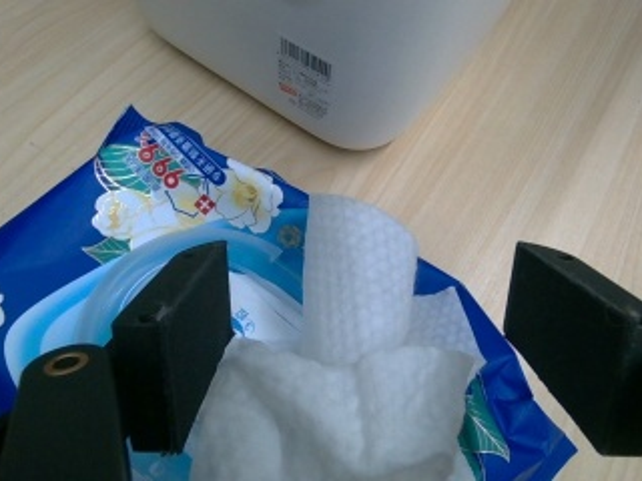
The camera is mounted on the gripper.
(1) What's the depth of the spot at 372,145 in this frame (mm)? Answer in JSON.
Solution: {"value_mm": 220}
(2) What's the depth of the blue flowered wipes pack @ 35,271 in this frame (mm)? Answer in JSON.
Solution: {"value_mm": 133}
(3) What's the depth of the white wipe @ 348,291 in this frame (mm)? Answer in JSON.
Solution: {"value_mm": 118}
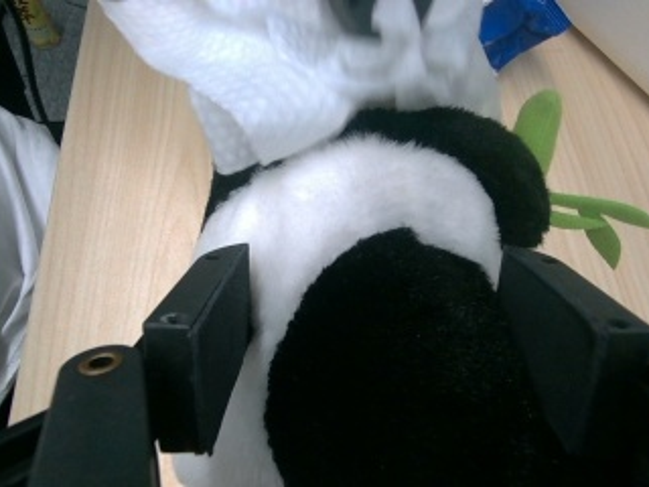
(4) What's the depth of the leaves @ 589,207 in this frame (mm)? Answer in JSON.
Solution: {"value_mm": 266}
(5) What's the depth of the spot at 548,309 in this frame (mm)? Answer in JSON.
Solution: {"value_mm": 77}
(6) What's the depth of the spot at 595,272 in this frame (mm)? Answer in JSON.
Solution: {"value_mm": 248}
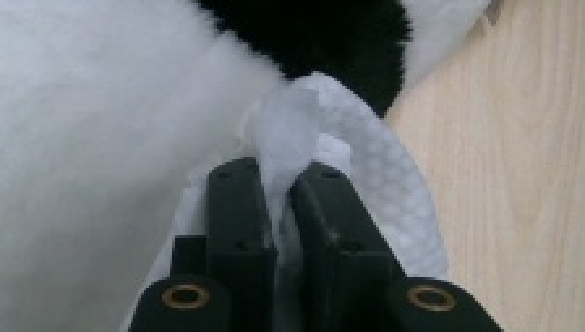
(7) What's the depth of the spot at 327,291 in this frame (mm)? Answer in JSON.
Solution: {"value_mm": 73}
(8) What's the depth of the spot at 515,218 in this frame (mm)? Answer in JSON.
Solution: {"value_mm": 216}
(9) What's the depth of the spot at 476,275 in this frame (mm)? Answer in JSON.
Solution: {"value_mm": 209}
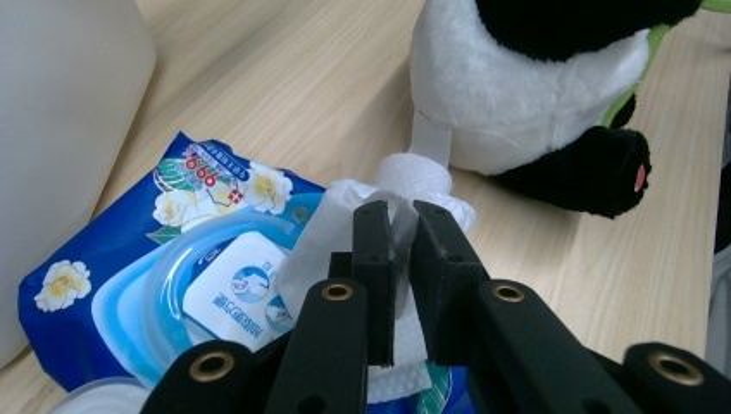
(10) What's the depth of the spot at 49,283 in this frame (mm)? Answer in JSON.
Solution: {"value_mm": 149}
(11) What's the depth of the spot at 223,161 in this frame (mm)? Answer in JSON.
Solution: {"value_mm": 178}
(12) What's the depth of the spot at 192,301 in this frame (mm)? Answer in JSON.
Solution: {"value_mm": 143}
